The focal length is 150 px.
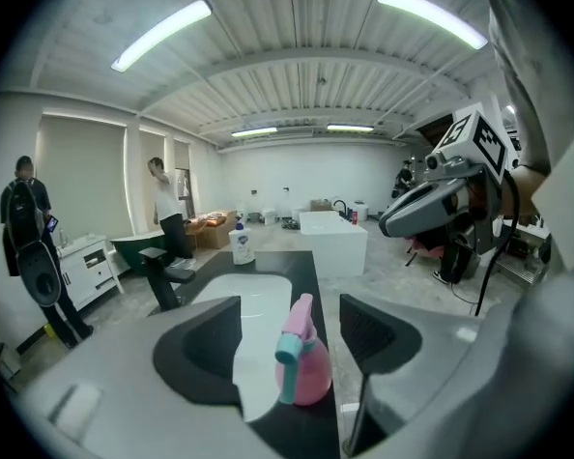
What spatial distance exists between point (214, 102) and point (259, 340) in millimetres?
3453

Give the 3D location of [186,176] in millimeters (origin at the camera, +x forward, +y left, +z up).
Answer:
(3272, 2675, 1384)

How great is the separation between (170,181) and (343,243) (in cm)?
235.7

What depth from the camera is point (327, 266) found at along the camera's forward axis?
5.305ft

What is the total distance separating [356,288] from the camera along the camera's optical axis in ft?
4.632

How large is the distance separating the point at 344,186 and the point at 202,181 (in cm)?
424.1

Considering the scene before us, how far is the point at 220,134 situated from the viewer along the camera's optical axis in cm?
350.8

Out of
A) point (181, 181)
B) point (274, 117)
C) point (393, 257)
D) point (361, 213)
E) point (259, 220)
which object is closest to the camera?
point (393, 257)

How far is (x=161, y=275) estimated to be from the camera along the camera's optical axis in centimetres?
29.3

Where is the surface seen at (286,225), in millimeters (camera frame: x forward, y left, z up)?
(3895, 13, 103)

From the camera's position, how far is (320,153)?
402.3cm

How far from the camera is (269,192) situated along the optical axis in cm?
458.4

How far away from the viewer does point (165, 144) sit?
236.4 cm

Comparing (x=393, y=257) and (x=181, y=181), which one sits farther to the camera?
(x=181, y=181)

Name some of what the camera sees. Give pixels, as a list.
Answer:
- pink spray bottle (307, 368)

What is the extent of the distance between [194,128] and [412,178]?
587.5 centimetres

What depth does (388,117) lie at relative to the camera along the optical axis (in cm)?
233.2

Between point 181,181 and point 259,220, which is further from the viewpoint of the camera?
point 259,220
